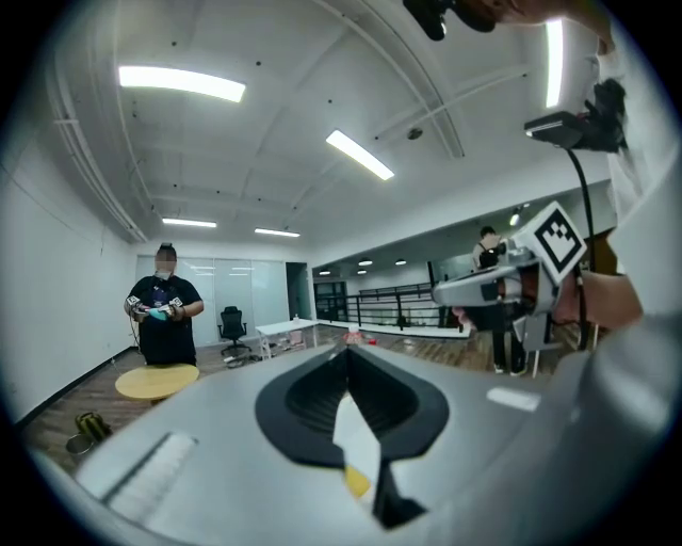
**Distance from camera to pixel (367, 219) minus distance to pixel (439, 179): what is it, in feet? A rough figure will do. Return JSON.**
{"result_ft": 4}

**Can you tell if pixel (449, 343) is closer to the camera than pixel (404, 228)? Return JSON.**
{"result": true}

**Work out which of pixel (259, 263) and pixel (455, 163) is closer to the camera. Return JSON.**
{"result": "pixel (455, 163)"}

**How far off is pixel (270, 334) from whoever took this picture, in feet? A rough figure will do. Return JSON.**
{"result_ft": 6}

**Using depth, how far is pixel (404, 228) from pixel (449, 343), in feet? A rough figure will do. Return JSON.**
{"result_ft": 8}

